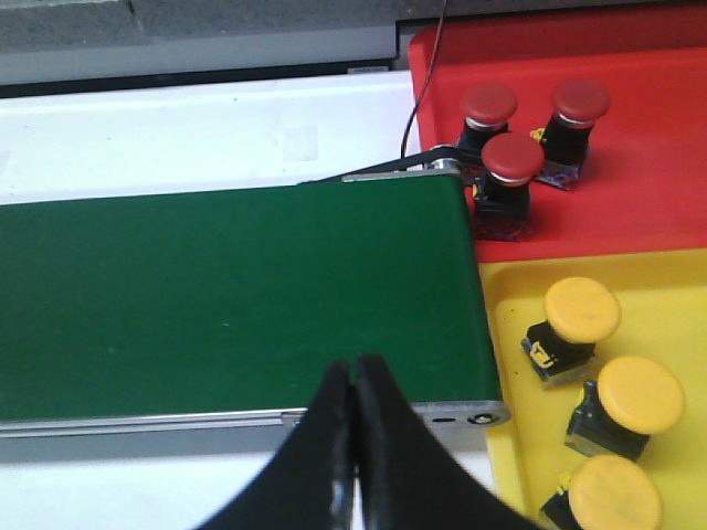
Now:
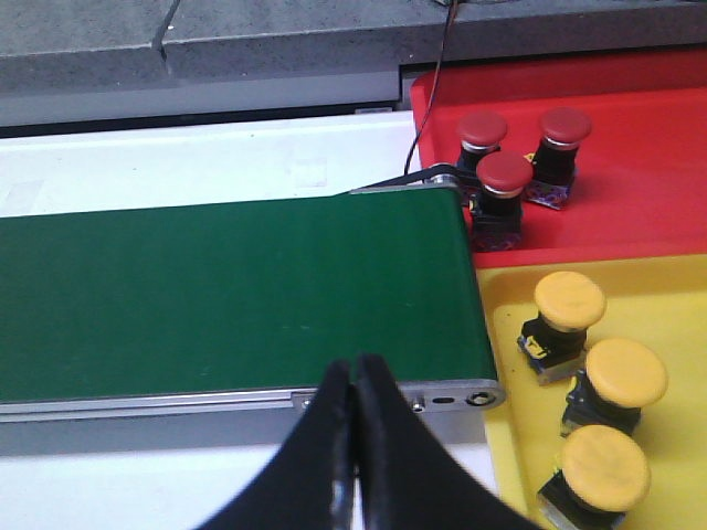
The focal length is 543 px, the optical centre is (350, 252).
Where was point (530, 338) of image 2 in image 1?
[536, 344]
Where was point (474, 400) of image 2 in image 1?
[476, 420]
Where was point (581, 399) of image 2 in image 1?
[589, 414]
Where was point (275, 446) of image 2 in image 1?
[271, 452]
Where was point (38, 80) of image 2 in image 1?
out of view
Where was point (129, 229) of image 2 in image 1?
[102, 221]
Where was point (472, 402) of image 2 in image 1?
[474, 421]
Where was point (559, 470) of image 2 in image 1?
[564, 493]
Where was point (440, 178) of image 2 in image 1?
[441, 163]
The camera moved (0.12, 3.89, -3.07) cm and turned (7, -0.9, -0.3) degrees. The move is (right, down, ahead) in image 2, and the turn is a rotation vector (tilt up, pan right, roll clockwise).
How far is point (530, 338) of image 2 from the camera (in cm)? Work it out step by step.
Same point in image 1: (536, 344)
Lens distortion: small
Corrected for the turn = (536, 344) rotated by (-7, 0.9, 0.3) degrees = (550, 416)
Shift in y = 416 - 338 = 78 px
Pixels from centre = 416 - 252 = 164 px
Depth = (focal length * move down - pixels from centre * move ahead) / shift = (543 * 3.89 - 164 * (-3.07)) / 78 = (2112.27 - (-503.48)) / 78 = 2615.75 / 78 = 33.5 cm
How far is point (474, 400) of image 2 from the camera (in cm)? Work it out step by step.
Same point in image 1: (476, 420)
Lens distortion: small
Corrected for the turn = (476, 420) rotated by (-7, 0.9, 0.3) degrees = (490, 498)
Shift in y = 498 - 400 = 98 px
Pixels from centre = 498 - 252 = 246 px
Depth = (focal length * move down - pixels from centre * move ahead) / shift = (543 * 3.89 - 246 * (-3.07)) / 98 = (2112.27 - (-755.22)) / 98 = 2867.49 / 98 = 29.3 cm
